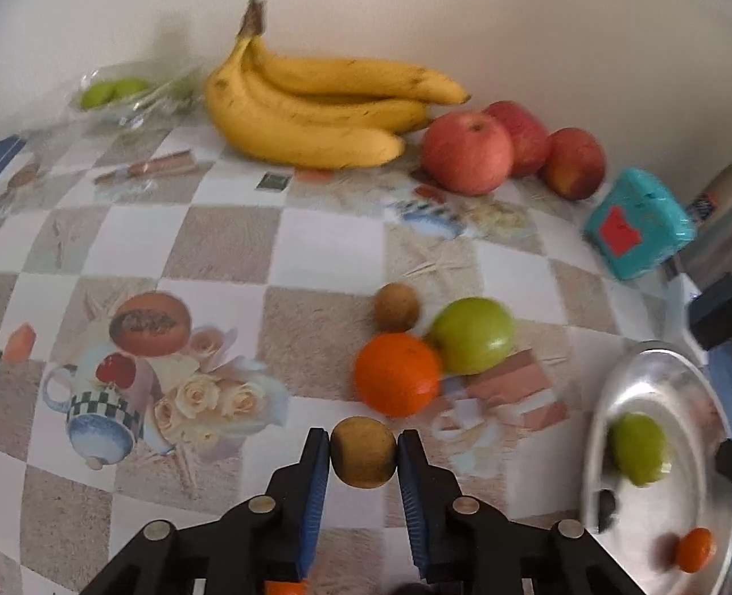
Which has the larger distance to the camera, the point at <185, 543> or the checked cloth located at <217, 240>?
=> the checked cloth located at <217, 240>
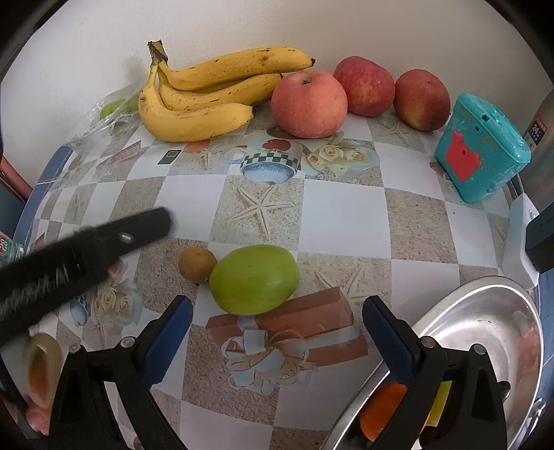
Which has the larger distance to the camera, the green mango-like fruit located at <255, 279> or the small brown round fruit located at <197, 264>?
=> the small brown round fruit
